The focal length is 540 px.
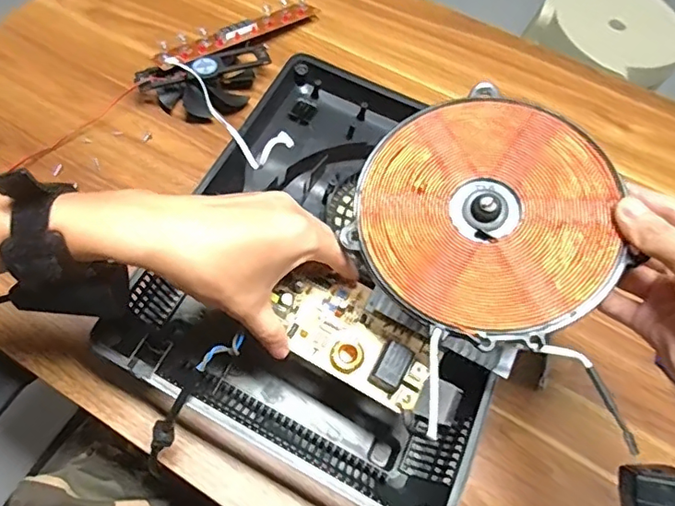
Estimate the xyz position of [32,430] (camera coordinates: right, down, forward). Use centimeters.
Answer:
(-60.6, 35.6, 100.2)

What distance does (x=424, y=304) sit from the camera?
0.342 m

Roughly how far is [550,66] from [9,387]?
26.02 inches

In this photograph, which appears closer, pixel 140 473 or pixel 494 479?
pixel 494 479

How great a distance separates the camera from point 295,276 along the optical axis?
0.394 m

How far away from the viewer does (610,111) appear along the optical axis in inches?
24.97

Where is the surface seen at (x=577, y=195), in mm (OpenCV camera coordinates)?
(143, -35, 359)

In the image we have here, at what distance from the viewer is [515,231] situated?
1.164 feet

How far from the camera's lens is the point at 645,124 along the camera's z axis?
0.635 m

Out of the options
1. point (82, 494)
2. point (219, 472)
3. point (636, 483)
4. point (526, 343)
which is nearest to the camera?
point (636, 483)

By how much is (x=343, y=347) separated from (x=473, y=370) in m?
0.105

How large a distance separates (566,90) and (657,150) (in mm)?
108

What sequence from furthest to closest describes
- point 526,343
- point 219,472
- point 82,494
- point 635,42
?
point 635,42 → point 82,494 → point 219,472 → point 526,343

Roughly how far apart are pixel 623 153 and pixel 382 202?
0.369 metres

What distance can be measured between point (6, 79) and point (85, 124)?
0.102 metres

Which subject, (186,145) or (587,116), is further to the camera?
(587,116)

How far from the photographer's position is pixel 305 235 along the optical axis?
328mm

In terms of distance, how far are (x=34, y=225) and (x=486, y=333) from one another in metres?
0.261

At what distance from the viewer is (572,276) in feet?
1.130

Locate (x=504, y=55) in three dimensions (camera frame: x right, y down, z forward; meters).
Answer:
(0.182, -0.222, 0.644)

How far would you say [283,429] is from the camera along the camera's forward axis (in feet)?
1.329

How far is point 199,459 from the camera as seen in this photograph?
403 mm

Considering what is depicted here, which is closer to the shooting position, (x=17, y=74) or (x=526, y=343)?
(x=526, y=343)
